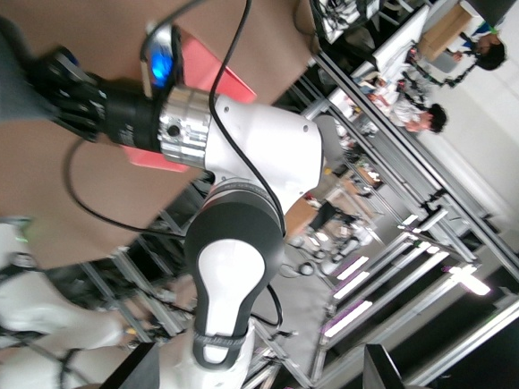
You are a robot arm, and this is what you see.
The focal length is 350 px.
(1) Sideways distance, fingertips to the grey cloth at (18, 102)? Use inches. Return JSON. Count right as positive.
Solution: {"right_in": -10.5}
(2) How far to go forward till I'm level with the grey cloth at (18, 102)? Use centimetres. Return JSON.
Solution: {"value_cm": 20.7}
